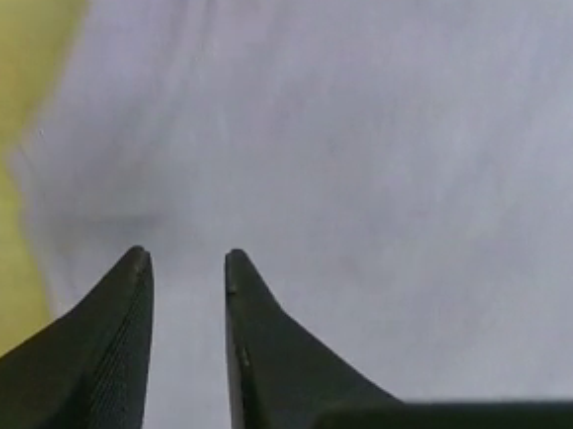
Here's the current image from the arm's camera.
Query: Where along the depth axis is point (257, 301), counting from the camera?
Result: 11.5 cm.
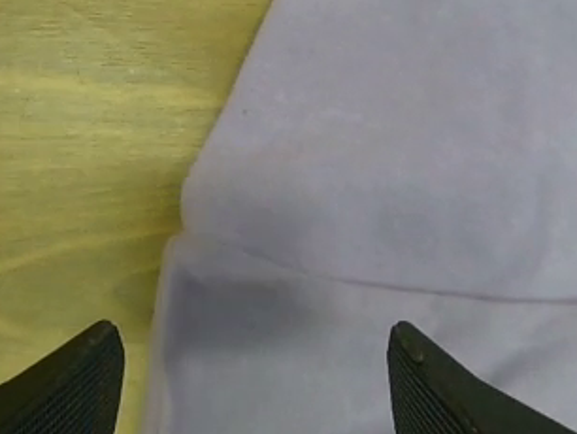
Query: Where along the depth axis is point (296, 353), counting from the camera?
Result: 19.0 cm.
